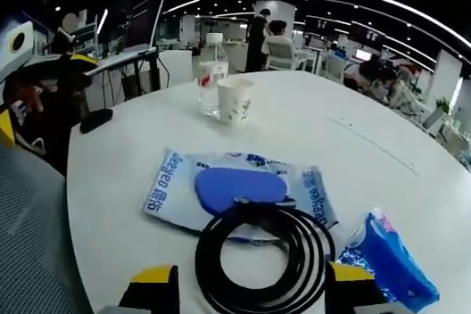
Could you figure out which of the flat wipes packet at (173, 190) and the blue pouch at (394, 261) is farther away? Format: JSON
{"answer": "flat wipes packet"}
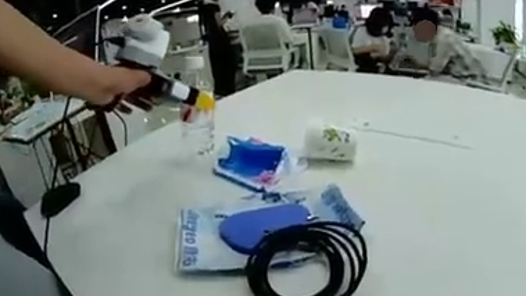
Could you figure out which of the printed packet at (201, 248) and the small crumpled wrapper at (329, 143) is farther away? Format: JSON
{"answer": "small crumpled wrapper"}
